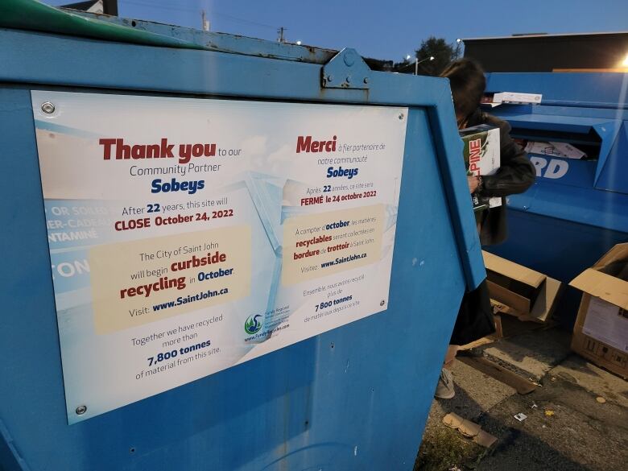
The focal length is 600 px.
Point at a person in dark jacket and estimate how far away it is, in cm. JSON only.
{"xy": [490, 218], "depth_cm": 333.5}
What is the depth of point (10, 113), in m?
1.43
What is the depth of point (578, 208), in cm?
434.3
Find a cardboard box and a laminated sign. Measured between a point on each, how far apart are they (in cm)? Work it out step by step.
Cardboard box: pixel (481, 159), depth: about 283.5 cm
Laminated sign: pixel (209, 233), depth: about 165.3 cm
Offset in the image plane: about 114.6 cm
Depth offset = 283.5 - 165.3 = 118.2 cm
Distance = sqrt(offset in the image plane^2 + depth offset^2) = sqrt(114.6^2 + 118.2^2) = 164.6 cm
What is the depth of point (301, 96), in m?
1.71
